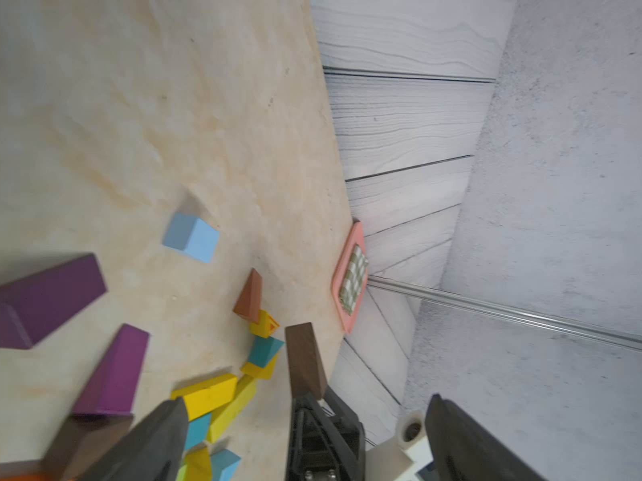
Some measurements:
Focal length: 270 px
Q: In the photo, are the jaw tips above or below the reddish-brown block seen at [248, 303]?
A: Below
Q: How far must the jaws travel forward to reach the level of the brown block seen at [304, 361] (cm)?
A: 10.7 centimetres
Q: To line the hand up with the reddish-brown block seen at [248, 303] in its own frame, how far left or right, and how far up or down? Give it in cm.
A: Left by 6.4 centimetres / down by 11.5 centimetres
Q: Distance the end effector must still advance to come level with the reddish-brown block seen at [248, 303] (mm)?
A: 214 millimetres
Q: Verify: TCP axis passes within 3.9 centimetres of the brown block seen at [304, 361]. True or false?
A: False
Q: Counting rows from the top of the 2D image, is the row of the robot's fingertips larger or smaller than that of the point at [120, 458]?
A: Smaller
